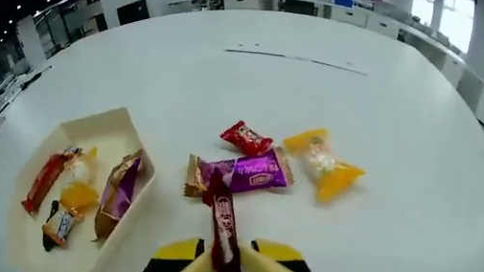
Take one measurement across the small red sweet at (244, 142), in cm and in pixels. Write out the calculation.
Real size ≈ 2.2 cm
Edge pixels: (240, 150), (252, 130)
Size in the image = √((252 − 240)² + (150 − 130)²) = 23 px
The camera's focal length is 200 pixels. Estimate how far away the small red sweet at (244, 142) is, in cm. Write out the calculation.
Distance from the camera = focal length × real size ÷ size in the image = 200 × 2.2 ÷ 23 = 19.1 cm
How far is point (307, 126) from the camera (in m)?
0.21
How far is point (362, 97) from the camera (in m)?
0.24
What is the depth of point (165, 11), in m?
2.20
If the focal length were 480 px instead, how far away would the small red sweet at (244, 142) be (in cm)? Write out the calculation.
Distance from the camera = focal length × real size ÷ size in the image = 480 × 2.2 ÷ 23 = 45.9 cm
